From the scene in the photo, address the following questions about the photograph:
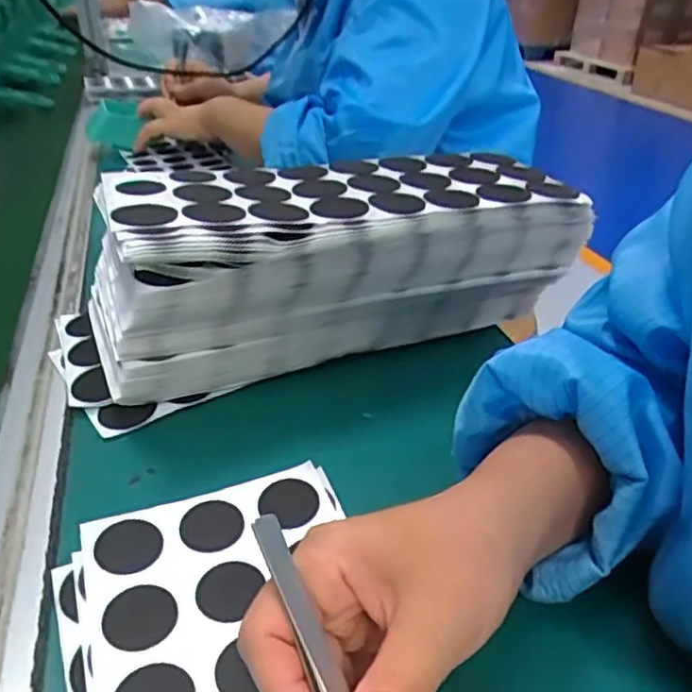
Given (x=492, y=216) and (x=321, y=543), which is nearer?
(x=321, y=543)

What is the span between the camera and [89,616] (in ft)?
0.88

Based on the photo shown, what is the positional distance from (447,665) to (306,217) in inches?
9.90

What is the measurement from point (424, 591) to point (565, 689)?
0.09 m

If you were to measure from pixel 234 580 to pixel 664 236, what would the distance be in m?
0.25

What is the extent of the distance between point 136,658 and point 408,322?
0.26 metres

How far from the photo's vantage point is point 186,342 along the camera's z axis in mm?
373

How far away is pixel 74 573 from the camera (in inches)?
11.29

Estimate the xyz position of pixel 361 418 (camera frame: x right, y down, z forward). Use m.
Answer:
(0.009, 0.044, 0.395)

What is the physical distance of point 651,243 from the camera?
32.0 cm

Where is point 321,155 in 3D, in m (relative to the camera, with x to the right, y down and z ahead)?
(-0.025, -0.196, 0.679)

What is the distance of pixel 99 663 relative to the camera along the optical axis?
0.25 metres

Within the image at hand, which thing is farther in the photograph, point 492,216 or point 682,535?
point 492,216

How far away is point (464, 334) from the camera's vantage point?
18.66 inches

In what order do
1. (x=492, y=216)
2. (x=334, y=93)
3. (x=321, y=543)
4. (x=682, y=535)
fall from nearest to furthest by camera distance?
(x=321, y=543) → (x=682, y=535) → (x=492, y=216) → (x=334, y=93)

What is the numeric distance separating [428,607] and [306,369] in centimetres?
23.5

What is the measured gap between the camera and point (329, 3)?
2.491 feet

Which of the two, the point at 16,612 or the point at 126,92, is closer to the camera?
the point at 16,612

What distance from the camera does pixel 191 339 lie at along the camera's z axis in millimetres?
373

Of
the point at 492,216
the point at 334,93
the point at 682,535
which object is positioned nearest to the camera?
the point at 682,535

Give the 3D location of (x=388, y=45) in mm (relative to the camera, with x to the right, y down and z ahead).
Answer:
(44, -310, 683)

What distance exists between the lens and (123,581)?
28.1 cm

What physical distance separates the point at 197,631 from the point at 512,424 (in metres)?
0.16
